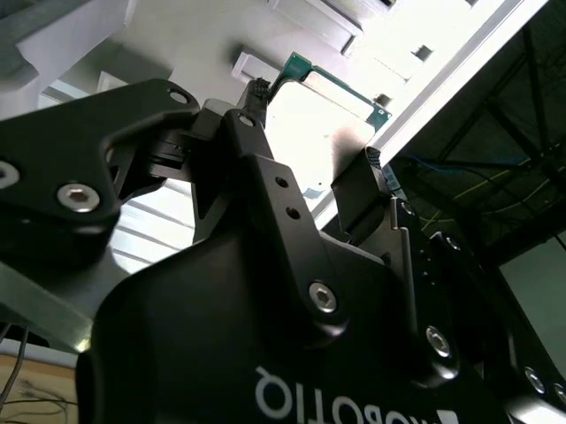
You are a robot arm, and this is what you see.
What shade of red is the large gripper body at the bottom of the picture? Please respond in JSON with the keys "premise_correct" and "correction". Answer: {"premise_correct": false, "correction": "The gripper body is black, not red."}
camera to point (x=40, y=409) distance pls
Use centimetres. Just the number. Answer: 103.5
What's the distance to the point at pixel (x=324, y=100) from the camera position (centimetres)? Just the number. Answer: 14.1
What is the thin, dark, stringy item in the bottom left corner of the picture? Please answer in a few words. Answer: A thin dark cable
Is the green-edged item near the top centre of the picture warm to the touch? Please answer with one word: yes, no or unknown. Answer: Unknown
